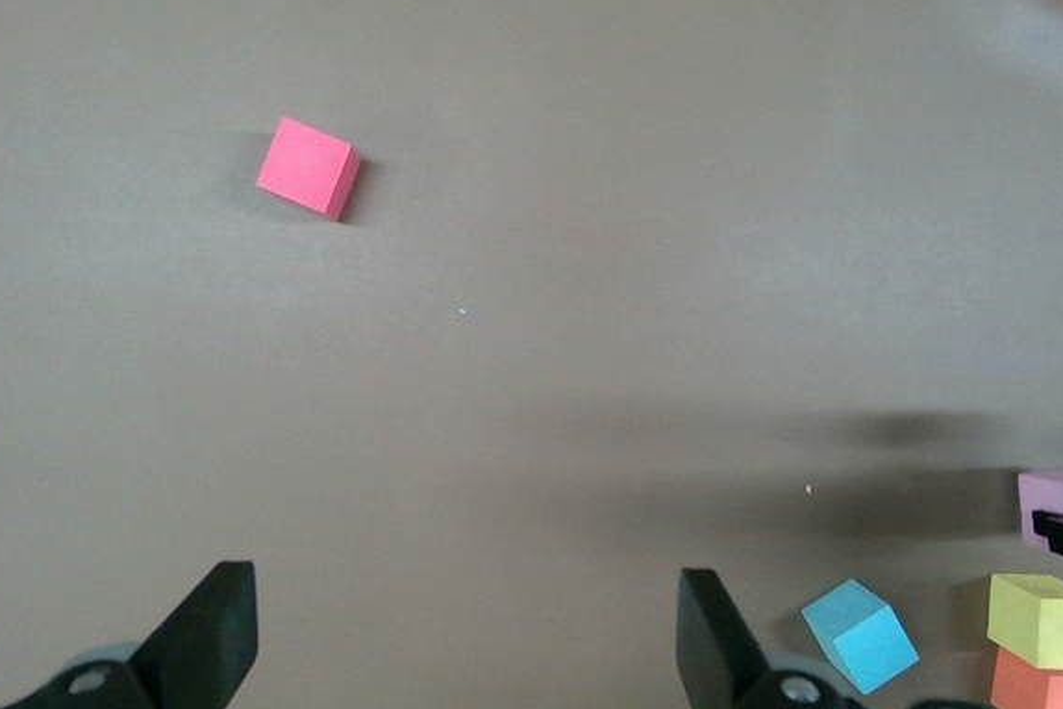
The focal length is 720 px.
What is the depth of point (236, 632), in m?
0.14
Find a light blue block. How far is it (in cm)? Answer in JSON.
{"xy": [860, 634], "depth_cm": 61.4}
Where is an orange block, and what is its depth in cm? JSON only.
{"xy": [1045, 696], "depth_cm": 63.6}
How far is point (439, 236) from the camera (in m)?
0.64
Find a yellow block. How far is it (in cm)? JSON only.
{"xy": [1045, 617], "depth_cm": 62.9}
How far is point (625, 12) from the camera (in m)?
0.65
